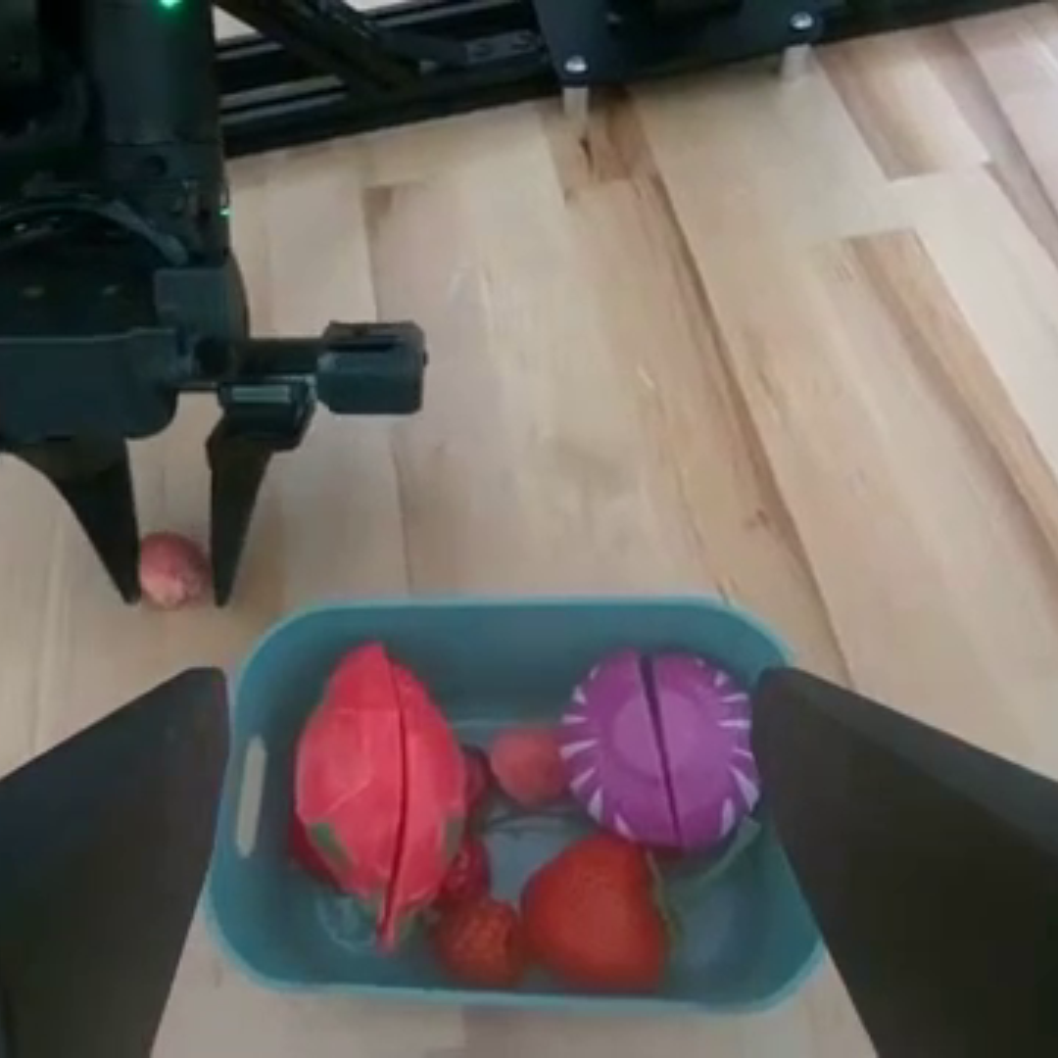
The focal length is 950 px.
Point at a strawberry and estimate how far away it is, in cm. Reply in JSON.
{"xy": [595, 906], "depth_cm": 25.1}
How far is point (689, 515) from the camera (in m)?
0.346
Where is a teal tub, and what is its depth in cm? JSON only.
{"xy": [483, 624], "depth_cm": 27.6}
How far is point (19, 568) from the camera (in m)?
0.375
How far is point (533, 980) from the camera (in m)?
0.256
